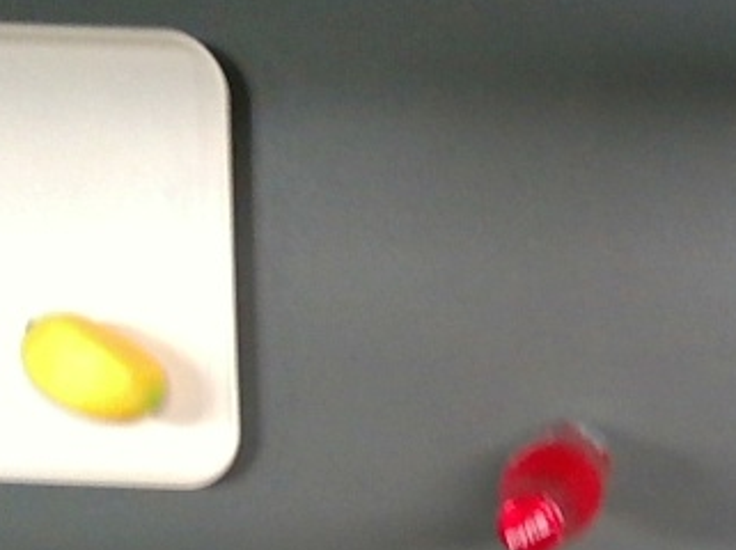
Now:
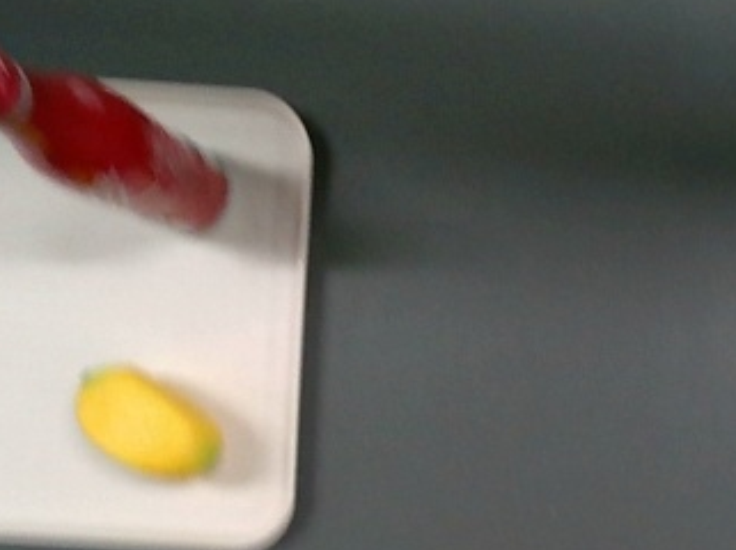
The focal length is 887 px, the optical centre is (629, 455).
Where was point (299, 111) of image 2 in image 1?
[210, 46]
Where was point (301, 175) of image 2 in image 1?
[219, 113]
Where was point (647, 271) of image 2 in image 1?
[570, 195]
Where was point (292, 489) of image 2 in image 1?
[237, 423]
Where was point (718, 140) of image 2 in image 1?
[637, 54]
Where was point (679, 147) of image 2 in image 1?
[597, 64]
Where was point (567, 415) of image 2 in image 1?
[497, 344]
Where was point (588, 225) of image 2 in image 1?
[508, 150]
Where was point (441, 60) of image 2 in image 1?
out of view
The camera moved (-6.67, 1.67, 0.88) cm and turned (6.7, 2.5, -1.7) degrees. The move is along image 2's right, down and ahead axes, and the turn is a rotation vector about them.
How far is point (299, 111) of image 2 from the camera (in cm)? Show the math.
Match in image 1: (210, 46)
Lens distortion: small
With the camera's turn undone = (210, 46) rotated by (-6.7, -2.5, 1.7) degrees = (193, 147)
Disparity in x = 193 - 299 = -106 px
Pixels from centre = 193 - 629 = -436 px
Depth = (focal length · move right - pixels from centre · move ahead) / disparity = (887 · (-6.67) - (-436) · 0.88) / (-106) = (-5916.29 - (-383.68)) / (-106) = -5532.61 / (-106) = 52.2 cm
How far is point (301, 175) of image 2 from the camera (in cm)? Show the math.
Match in image 1: (219, 113)
Lens distortion: small
With the camera's turn undone = (219, 113) rotated by (-6.7, -2.5, 1.7) degrees = (197, 210)
Disparity in x = 197 - 301 = -104 px
Pixels from centre = 197 - 629 = -432 px
Depth = (focal length · move right - pixels from centre · move ahead) / disparity = (887 · (-6.67) - (-432) · 0.88) / (-104) = (-5916.29 - (-380.16)) / (-104) = -5536.13 / (-104) = 53.2 cm
